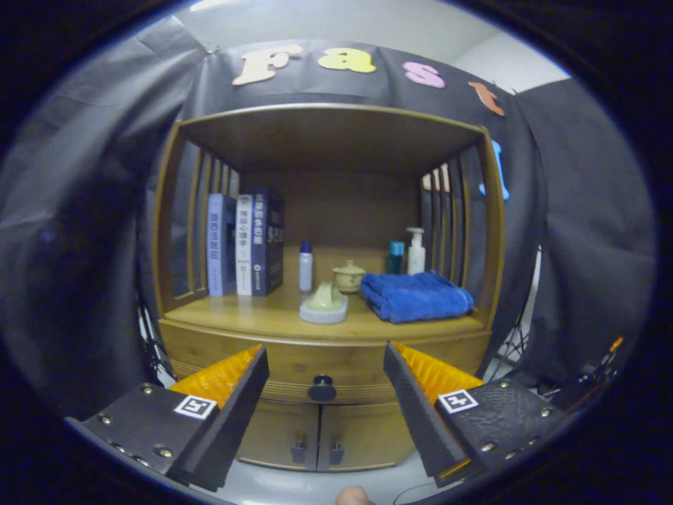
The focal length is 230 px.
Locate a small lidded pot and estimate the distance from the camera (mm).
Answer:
(350, 275), 533 mm

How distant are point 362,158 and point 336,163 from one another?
7.7 cm

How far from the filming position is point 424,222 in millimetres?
621

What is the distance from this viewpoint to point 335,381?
0.286 metres

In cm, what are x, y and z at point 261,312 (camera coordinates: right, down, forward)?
(-13.0, 12.0, 37.4)

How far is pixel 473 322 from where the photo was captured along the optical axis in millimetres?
326

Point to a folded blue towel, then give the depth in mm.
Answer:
(416, 294), 354 mm

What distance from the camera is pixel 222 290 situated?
45.7 cm

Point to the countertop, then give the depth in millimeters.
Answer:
(265, 320), 337 millimeters

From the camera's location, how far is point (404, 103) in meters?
0.666

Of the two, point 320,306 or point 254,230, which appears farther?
point 254,230

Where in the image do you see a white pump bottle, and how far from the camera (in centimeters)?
[416, 250], 57.0 centimeters

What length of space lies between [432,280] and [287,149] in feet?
1.485

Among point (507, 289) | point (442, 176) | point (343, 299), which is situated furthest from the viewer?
point (507, 289)

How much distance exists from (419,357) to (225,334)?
10.61 inches

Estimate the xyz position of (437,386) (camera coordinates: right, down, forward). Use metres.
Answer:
(0.049, 0.072, 0.084)

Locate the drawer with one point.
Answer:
(327, 367)

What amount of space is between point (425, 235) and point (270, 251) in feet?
1.347

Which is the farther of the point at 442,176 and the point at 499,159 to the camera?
the point at 499,159

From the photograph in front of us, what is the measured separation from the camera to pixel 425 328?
12.60 inches

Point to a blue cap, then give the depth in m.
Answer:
(306, 247), 0.557 m

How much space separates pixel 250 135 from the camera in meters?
0.375

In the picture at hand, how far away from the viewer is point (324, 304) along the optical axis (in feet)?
1.139
